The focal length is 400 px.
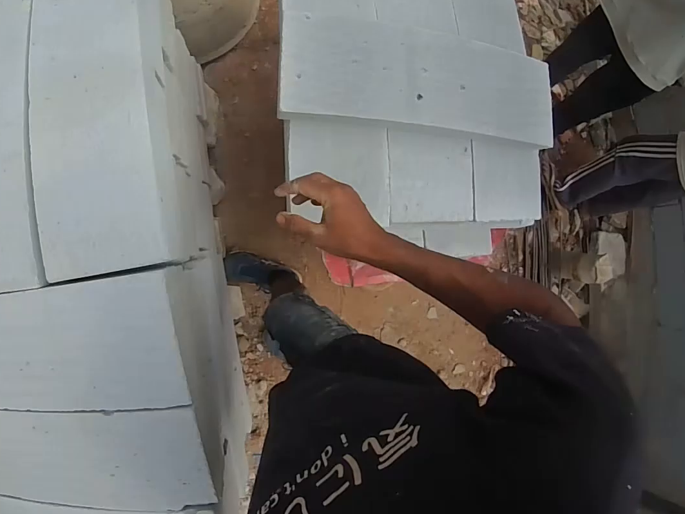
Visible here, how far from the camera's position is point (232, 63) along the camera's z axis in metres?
1.26

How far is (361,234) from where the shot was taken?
0.44 m

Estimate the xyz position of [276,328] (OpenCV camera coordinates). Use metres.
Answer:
(-0.137, 0.152, 0.820)

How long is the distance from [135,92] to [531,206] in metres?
0.84

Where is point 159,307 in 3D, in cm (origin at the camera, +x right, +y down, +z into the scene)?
(-23.7, 6.9, 47.8)

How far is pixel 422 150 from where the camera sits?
2.550 feet

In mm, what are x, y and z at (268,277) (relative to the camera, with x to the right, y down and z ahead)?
(-243, 69, 1291)

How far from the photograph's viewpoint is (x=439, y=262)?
0.43 m

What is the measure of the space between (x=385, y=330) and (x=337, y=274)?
629mm

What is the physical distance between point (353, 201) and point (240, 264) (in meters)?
0.90

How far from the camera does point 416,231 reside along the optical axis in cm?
98.1

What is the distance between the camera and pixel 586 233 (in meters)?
1.67

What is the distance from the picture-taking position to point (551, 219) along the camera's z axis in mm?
1575

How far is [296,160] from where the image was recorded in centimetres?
71.9

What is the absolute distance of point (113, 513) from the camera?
497 millimetres
